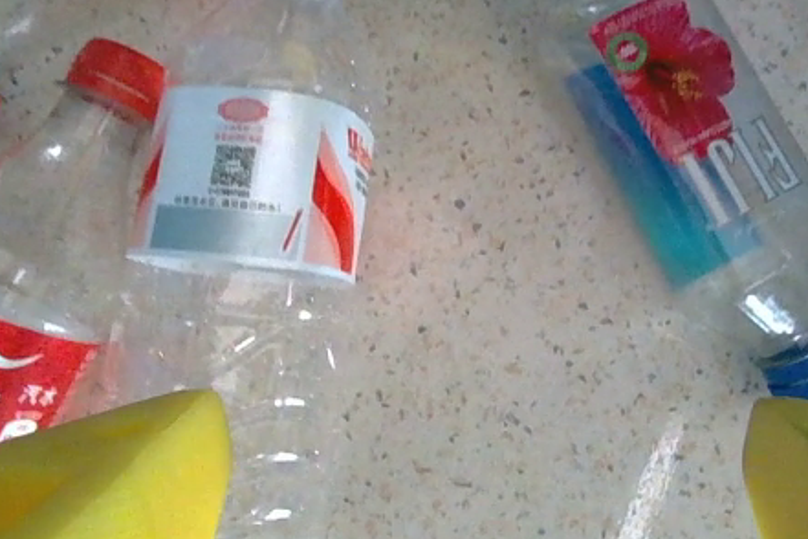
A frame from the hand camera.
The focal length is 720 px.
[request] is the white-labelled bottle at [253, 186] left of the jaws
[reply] Yep
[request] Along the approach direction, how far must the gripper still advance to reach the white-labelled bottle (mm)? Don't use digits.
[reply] Ninety-nine millimetres
